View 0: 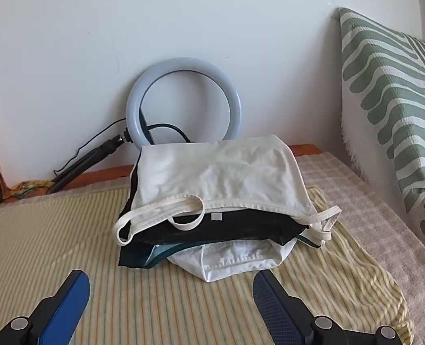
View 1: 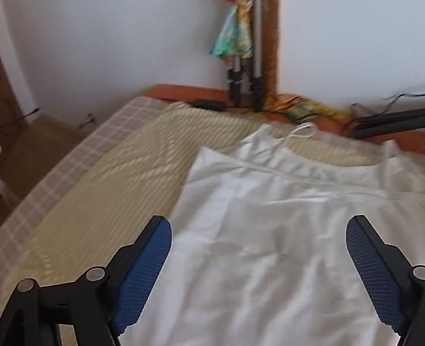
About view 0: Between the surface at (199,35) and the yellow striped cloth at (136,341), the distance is 56.9 cm.
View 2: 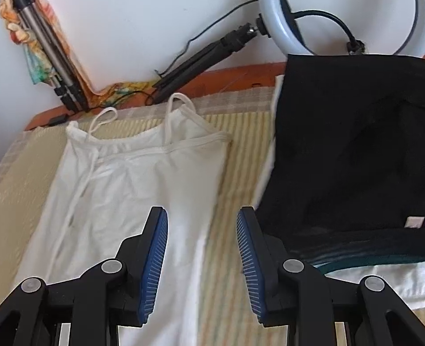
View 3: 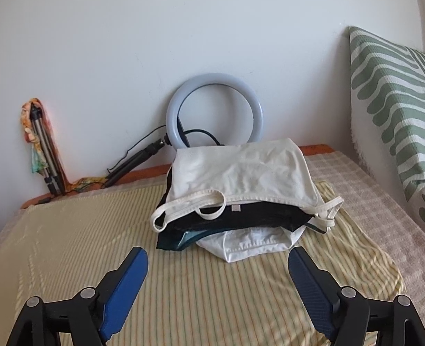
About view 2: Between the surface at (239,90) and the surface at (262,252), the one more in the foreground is the surface at (262,252).
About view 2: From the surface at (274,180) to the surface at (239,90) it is 24.7 cm.
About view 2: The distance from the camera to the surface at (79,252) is 30.5 cm.
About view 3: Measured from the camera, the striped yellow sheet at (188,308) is 23.6 cm away.
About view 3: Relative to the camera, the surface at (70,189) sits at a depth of 58.4 cm.
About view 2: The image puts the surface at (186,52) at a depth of 44.5 cm.
